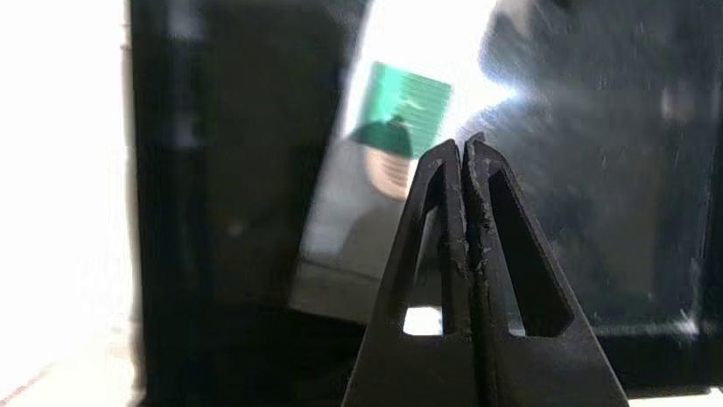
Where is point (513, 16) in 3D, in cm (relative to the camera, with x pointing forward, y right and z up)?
(18.9, 5.2, 6.4)

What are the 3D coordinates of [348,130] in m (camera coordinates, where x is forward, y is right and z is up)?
(0.193, -0.004, 0.025)

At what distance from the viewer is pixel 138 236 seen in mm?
199

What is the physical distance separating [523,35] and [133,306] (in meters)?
0.165

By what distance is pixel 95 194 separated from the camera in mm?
196

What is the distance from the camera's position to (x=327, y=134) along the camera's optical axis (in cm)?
19.6

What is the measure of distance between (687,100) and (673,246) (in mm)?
54

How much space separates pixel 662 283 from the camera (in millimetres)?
207

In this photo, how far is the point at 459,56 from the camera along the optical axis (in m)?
0.191

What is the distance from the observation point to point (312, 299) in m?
0.205

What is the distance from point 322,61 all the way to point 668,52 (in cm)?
12.2

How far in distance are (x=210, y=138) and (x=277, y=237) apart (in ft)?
0.133

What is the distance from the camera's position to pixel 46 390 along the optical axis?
21.0 centimetres

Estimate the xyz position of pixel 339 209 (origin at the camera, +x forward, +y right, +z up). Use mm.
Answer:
(198, -7, -2)

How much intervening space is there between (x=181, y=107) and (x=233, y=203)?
3.6 centimetres

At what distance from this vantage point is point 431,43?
0.189 m

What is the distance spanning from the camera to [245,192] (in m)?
0.200

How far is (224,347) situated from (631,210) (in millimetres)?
155
